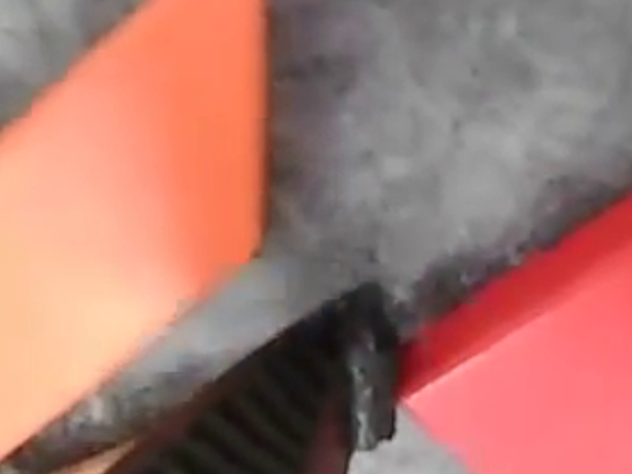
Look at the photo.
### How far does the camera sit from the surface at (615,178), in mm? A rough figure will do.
approx. 104mm

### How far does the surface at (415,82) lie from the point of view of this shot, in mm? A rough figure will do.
approx. 101mm

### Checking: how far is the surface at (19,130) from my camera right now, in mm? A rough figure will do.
approx. 105mm

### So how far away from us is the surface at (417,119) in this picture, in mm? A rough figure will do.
approx. 103mm

